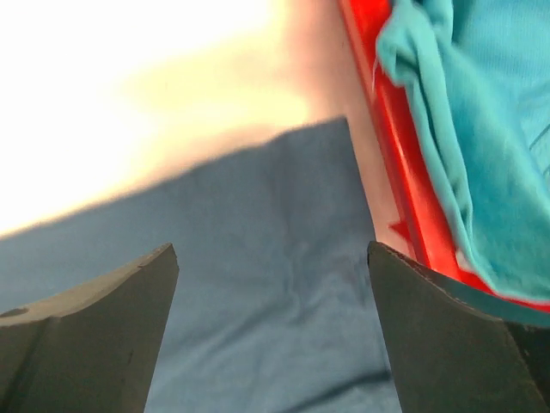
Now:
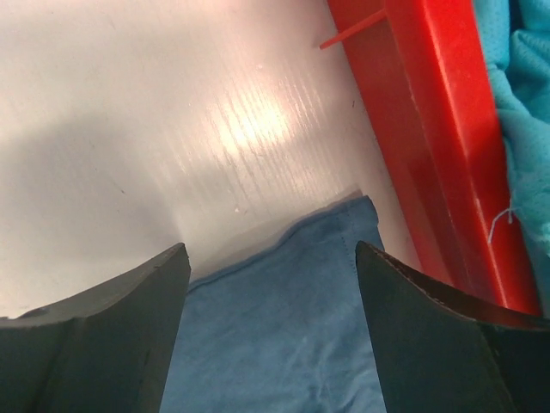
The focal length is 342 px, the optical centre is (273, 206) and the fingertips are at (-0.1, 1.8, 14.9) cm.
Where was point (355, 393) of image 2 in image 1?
[323, 295]
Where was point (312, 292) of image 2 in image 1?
[293, 192]
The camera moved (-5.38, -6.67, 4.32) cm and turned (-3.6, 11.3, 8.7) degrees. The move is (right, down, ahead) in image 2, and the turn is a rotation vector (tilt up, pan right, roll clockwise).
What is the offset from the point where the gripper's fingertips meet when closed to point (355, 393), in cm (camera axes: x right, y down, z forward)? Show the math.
In image 1: (323, 295)
Lens distortion: small
With the camera's turn undone = (323, 295) rotated by (3.6, -11.3, -8.7) degrees = (266, 268)
Shift in y = 268 - 393 = -125 px
Pixels from centre = 268 - 206 = 62 px
Depth = (focal length × move down - pixels from centre × move ahead) / shift = (342 × (-6.67) - 62 × 4.32) / (-125) = (-2281.14 - 267.84) / (-125) = -2548.98 / (-125) = 20.4 cm
Right of the camera ≈ 5.0 cm
Down from the camera ≈ 11.3 cm
Offset = (right, down, depth) - fingertips = (5.0, 11.3, 20.4) - (-0.1, 1.8, 14.9) = (5.1, 9.5, 5.5) cm
Is that point where the fingertips would close? no
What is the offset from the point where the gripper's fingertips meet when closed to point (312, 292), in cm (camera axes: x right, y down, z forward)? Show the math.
In image 1: (293, 192)
Lens distortion: small
With the camera's turn undone = (293, 192) rotated by (3.6, -11.3, -8.7) degrees = (221, 172)
Shift in y = 172 - 292 = -120 px
Pixels from centre = 172 - 206 = -34 px
Depth = (focal length × move down - pixels from centre × move ahead) / shift = (342 × (-6.67) - (-34) × 4.32) / (-120) = (-2281.14 - (-146.88)) / (-120) = -2134.26 / (-120) = 17.8 cm
Right of the camera = (x - centre x) × depth / focal length = (312 - 273) × 17.8 / 342 = 2.0 cm
Down from the camera = (y - centre y) × depth / focal length = (292 - 206) × 17.8 / 342 = 4.5 cm
Offset = (right, down, depth) - fingertips = (2.0, 4.5, 17.8) - (-0.1, 1.8, 14.9) = (2.1, 2.7, 2.9) cm
Is that point where the fingertips would close? no
